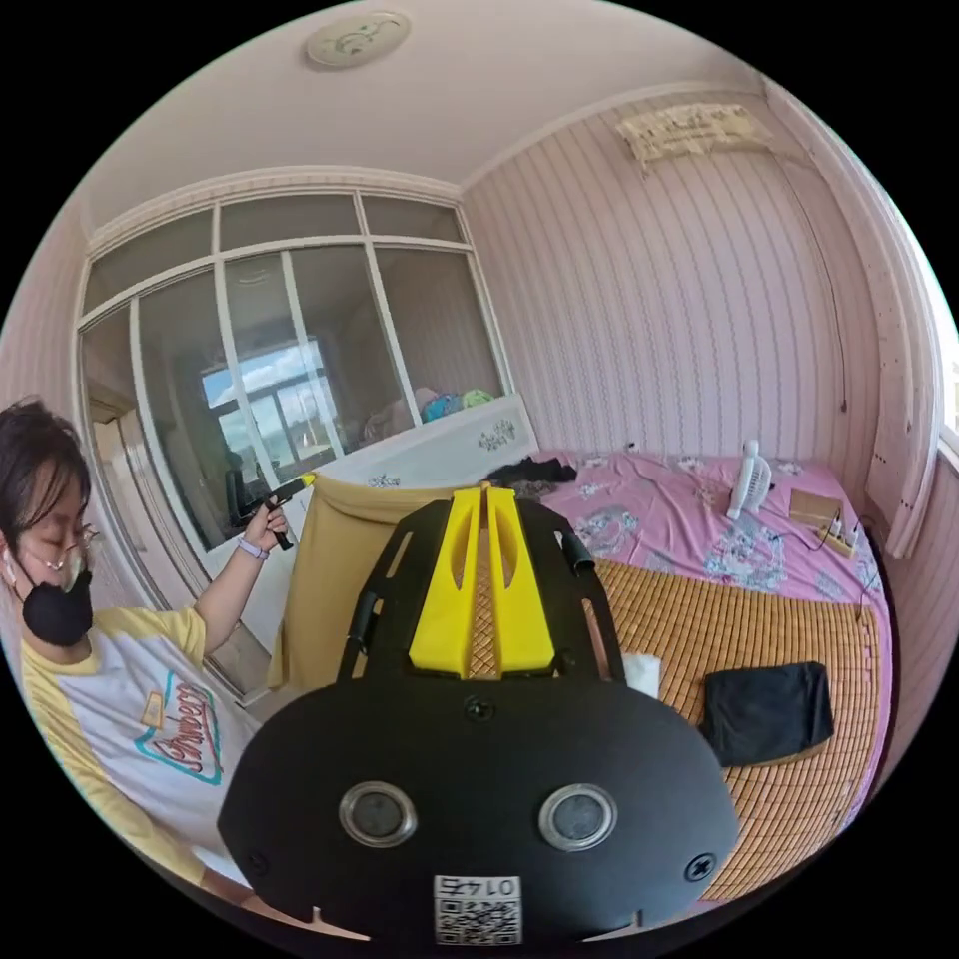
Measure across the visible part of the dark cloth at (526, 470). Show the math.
Real size ≈ 59.6 cm
Endpoints: (490, 473), (572, 468)
Size in the image = √((572 − 490)² + (473 − 468)²) = 82 px
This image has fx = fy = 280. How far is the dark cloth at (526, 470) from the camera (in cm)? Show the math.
Distance from the camera = focal length × real size / size in the image = 280 × 59.6 / 82 = 203.5 cm
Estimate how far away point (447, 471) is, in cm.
198.3
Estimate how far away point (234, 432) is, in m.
1.17
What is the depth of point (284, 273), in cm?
114.6
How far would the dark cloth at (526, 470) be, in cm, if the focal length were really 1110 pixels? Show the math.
Distance from the camera = focal length × real size / size in the image = 1110 × 59.6 / 82 = 806.8 cm
